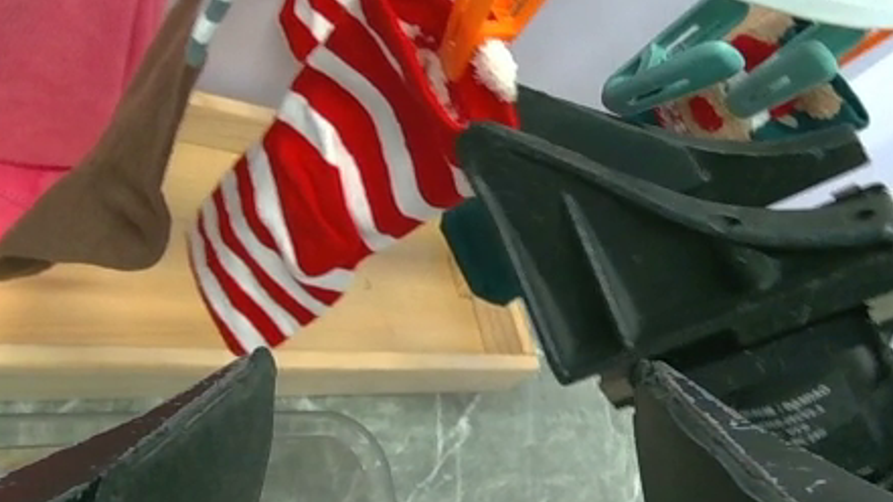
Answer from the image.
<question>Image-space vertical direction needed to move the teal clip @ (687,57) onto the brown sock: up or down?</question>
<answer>down</answer>
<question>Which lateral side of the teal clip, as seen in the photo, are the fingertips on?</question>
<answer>left</answer>
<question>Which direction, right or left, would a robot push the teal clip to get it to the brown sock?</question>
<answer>left</answer>
